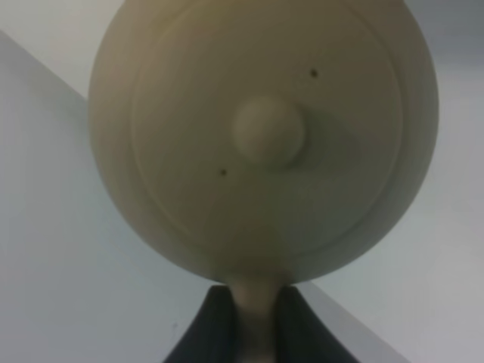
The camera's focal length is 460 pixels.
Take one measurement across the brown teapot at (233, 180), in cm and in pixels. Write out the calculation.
Real span: about 7.5 cm
Opposite edges: (103, 180), (423, 180)
Span in the image = 423 - 103 = 320 px
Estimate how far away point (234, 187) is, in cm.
10.1
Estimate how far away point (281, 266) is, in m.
0.109
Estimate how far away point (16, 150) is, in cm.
33.9
